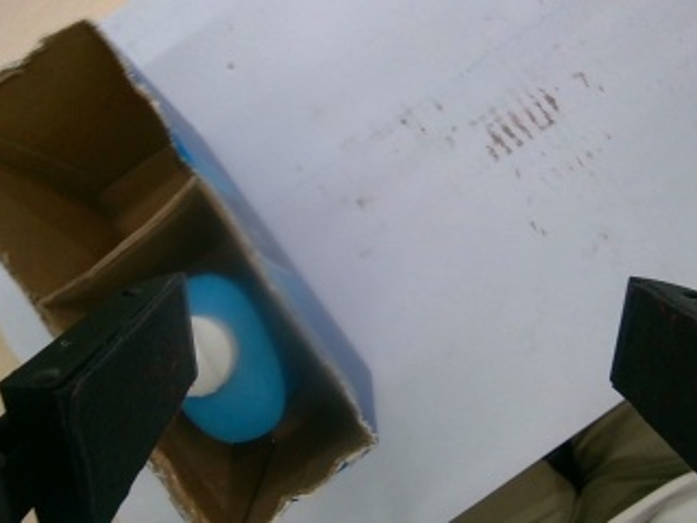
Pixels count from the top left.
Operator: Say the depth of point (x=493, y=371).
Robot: About 0.383 meters
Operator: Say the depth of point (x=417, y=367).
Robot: About 0.383 meters
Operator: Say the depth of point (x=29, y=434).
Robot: About 0.061 meters
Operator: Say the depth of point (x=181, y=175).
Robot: About 0.380 meters
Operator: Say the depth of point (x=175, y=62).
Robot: About 0.389 meters
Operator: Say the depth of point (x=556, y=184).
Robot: About 0.388 meters
